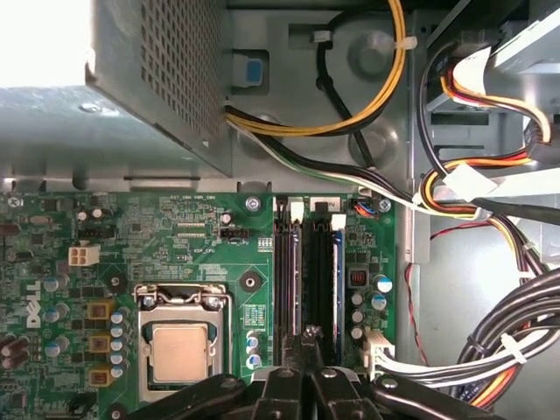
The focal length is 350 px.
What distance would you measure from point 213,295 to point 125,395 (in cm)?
7.5

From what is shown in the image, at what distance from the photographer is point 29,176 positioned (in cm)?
19.2

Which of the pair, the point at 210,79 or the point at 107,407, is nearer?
the point at 210,79

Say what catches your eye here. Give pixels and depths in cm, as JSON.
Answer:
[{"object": "ram", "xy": [290, 272], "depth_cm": 17.7}, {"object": "CPU socket", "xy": [179, 351], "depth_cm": 18.7}, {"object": "motherboard", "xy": [176, 237], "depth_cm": 19.2}]

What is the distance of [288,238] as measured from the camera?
0.178m

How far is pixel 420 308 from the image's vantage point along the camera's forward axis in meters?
0.204

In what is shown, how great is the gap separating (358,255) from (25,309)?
0.617 ft

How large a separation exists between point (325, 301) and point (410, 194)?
78 mm

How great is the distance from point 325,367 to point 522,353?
0.085 metres

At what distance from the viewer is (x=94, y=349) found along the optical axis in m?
0.185

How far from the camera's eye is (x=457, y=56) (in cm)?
14.0

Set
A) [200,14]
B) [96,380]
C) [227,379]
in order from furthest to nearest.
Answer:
[96,380]
[200,14]
[227,379]

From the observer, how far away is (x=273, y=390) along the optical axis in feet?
0.300

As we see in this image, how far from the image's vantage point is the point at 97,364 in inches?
7.52

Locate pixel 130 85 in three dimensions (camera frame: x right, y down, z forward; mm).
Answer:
(-28, -24, 64)

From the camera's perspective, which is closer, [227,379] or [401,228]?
[227,379]

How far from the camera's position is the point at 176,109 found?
0.094 m

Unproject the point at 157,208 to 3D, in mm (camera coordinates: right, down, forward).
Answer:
(-67, -3, 193)
